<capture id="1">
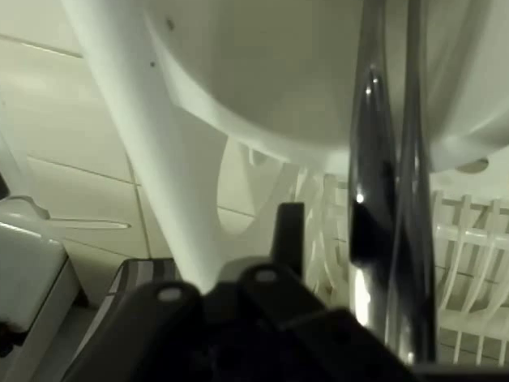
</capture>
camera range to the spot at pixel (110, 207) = 471 mm
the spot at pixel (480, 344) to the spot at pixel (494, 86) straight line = 336 mm
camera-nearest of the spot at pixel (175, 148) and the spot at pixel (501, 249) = the spot at pixel (175, 148)
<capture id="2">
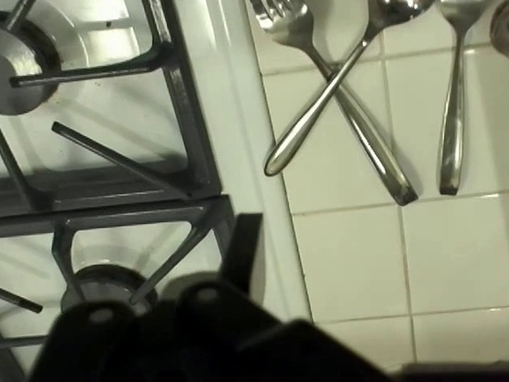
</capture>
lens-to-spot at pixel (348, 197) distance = 436 mm
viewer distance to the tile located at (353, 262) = 469 mm
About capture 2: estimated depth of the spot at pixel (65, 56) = 433 mm
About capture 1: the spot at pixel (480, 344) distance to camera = 427 mm
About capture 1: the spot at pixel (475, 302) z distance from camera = 378 mm
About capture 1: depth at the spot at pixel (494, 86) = 140 mm
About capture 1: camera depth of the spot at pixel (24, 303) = 542 mm
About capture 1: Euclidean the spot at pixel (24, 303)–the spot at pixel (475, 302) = 379 mm
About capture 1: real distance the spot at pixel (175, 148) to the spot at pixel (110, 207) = 308 mm
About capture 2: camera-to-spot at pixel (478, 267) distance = 455 mm
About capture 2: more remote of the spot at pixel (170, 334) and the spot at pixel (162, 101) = the spot at pixel (162, 101)
